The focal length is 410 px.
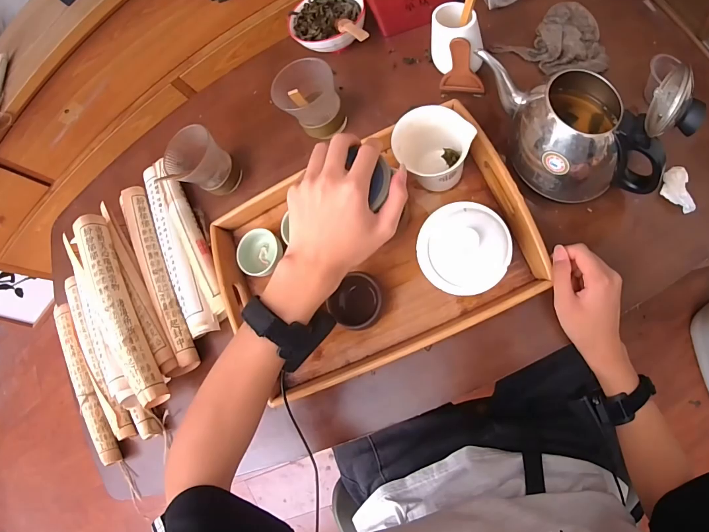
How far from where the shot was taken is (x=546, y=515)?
0.331 m

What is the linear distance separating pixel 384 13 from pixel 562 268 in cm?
41.4

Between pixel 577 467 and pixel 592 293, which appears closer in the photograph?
pixel 592 293

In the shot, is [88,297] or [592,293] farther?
[88,297]

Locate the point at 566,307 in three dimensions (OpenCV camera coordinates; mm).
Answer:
(215, 41, 372)

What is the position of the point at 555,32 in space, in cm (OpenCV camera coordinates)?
(25.8, -31.5, 42.5)

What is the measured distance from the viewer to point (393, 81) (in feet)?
1.728

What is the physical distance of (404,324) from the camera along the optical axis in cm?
45.2

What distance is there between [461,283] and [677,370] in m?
0.946

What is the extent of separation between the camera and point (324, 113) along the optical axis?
0.488m

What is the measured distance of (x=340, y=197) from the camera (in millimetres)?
339

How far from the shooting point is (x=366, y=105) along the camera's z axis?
53.6 centimetres

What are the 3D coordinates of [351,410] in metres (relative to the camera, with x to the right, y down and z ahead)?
(-0.006, 0.172, 0.467)

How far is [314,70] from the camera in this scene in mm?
449

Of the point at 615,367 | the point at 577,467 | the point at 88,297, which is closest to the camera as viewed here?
the point at 615,367

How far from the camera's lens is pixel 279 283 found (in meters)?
0.360

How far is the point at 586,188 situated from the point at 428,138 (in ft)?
0.617

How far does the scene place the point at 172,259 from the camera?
53.3cm

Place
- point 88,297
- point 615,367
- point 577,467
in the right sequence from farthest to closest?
point 88,297 → point 577,467 → point 615,367

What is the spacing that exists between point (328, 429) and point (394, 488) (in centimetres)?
13.1

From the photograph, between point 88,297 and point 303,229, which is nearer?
point 303,229

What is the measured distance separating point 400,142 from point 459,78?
14.0 centimetres

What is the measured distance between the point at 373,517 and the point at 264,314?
13.90 inches
